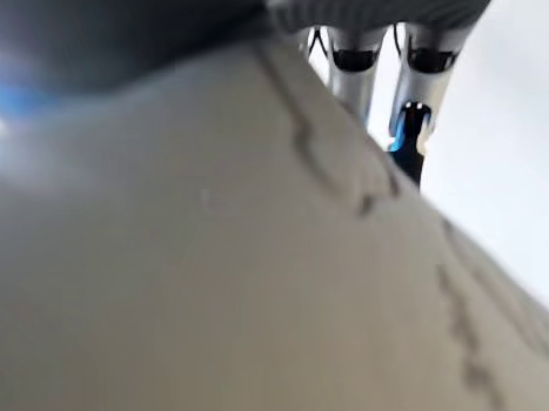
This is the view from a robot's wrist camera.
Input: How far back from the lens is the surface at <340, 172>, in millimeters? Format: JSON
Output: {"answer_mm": 81}
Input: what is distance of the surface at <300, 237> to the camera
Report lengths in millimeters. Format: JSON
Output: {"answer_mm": 71}
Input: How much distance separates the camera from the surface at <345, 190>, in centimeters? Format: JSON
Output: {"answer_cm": 8.2}
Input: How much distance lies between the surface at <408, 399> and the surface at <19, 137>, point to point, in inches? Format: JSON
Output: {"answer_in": 3.2}
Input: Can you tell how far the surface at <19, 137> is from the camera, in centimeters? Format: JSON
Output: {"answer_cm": 6.1}
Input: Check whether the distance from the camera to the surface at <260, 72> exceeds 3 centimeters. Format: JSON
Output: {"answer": true}
